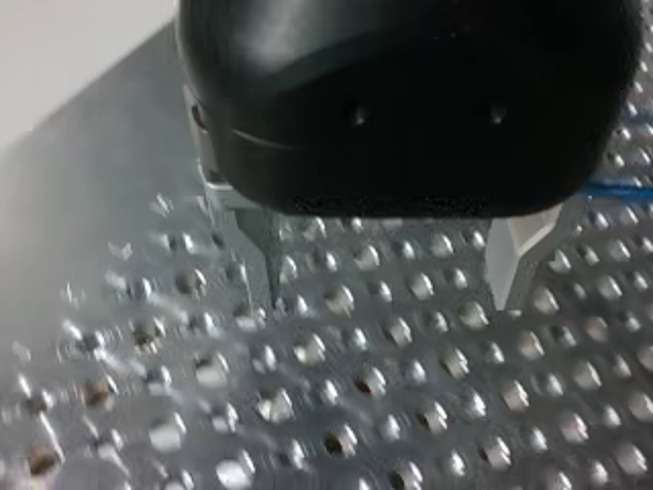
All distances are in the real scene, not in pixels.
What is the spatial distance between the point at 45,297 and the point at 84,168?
0.154ft

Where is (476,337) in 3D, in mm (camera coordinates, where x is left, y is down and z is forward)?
(-48, 30, 196)

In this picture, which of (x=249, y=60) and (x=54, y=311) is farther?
(x=54, y=311)

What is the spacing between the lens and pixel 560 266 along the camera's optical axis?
8.70 inches

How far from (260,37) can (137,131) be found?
0.147m

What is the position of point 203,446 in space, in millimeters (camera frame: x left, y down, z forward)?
(32, 51, 158)

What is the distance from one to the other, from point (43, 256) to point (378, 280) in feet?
0.326

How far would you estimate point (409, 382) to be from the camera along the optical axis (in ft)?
0.595

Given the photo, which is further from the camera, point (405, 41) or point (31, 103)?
point (31, 103)

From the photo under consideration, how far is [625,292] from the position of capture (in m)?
0.221

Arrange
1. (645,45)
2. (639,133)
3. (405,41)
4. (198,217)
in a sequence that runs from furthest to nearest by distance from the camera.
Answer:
(645,45) → (639,133) → (198,217) → (405,41)

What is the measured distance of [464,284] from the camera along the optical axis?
0.678ft

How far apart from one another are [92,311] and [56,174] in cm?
5.0

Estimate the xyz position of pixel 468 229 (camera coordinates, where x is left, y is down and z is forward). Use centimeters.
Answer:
(-5.1, -0.5, 22.1)

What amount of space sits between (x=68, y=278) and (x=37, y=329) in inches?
0.66

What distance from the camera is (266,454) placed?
16.0 centimetres

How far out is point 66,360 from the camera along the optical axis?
163 mm

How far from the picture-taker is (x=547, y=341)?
7.91 inches

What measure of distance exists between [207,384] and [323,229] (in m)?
0.066

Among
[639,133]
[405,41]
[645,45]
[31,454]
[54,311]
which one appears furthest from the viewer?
[645,45]

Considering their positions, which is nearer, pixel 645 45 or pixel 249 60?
pixel 249 60

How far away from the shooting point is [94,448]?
15.2 cm

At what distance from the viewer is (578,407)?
0.621ft
